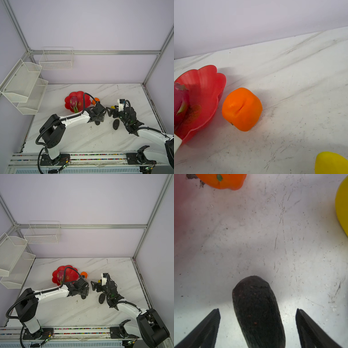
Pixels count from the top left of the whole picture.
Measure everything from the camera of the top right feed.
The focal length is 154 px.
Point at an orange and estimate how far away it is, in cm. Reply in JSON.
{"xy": [241, 108], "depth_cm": 26.7}
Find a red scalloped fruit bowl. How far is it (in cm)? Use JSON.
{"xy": [207, 82], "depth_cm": 44.2}
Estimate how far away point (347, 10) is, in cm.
38.1
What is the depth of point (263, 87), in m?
0.366
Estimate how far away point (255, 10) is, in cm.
46.7
